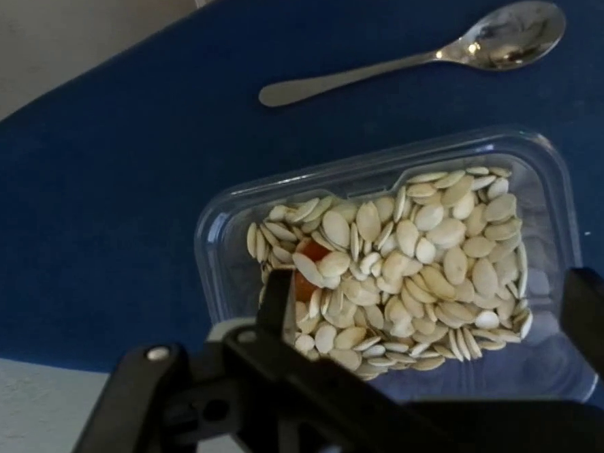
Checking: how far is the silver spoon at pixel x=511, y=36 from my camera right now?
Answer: Roughly 26.6 centimetres.
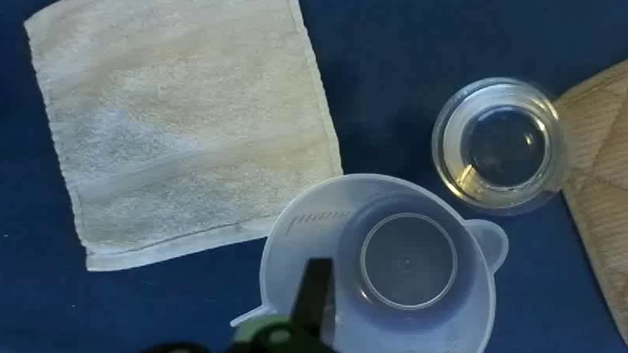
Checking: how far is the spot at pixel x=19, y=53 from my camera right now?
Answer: Roughly 52.5 centimetres.
